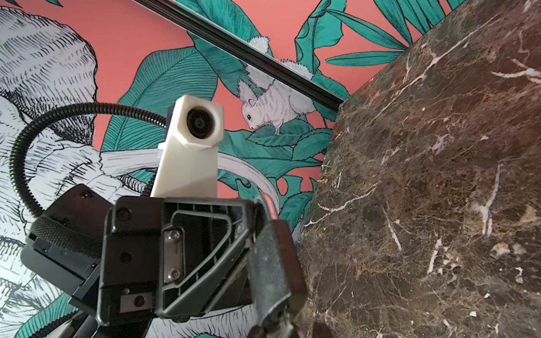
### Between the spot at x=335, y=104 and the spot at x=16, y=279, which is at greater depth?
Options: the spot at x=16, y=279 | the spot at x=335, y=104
the spot at x=335, y=104

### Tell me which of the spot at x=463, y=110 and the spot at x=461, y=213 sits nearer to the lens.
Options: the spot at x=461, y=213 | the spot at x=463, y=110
the spot at x=461, y=213

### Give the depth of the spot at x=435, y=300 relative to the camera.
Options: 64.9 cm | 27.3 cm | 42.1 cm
27.3 cm

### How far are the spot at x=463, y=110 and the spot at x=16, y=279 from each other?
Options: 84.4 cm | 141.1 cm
84.4 cm

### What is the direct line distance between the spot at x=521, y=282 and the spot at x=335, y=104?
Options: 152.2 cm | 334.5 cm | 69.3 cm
69.3 cm

